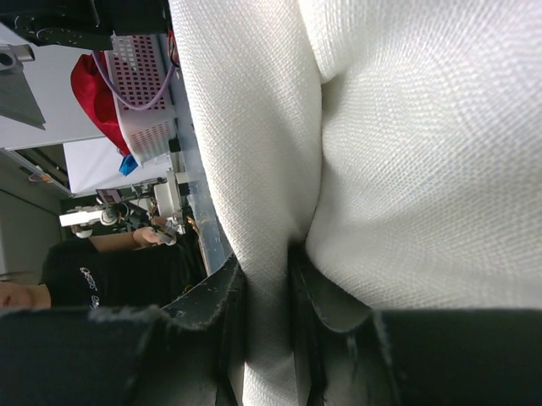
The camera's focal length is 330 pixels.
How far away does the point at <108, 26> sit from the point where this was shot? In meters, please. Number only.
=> 0.316
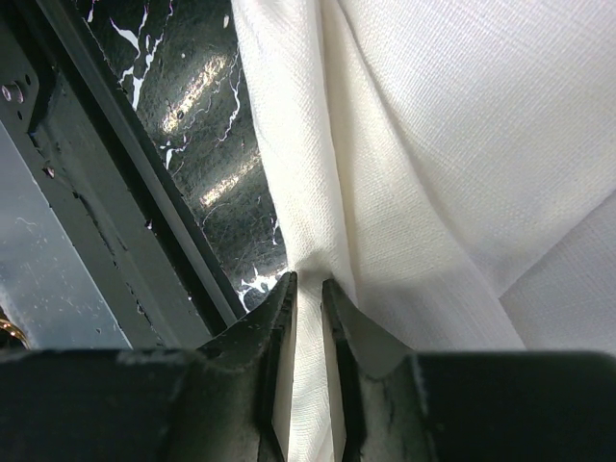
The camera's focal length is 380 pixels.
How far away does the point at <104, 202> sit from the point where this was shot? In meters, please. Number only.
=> 0.246
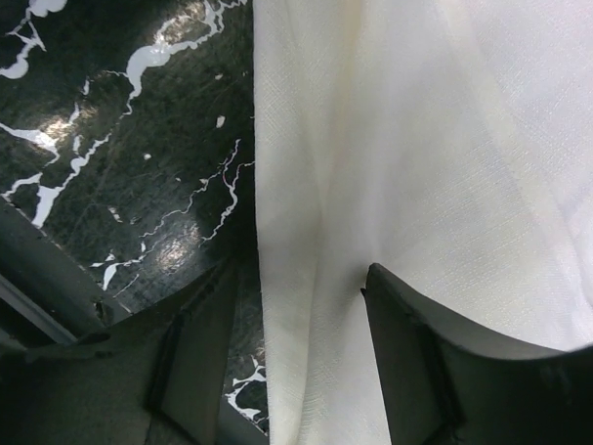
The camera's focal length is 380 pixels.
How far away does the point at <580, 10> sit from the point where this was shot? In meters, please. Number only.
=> 0.134
